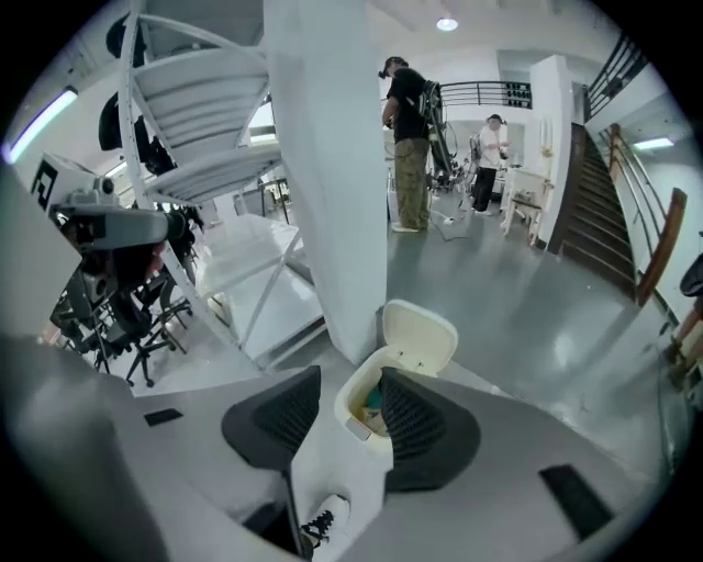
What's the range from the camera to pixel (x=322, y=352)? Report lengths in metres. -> 1.019 m
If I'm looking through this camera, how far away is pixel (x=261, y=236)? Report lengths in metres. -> 0.975 m
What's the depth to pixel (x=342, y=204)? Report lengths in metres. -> 0.435 m
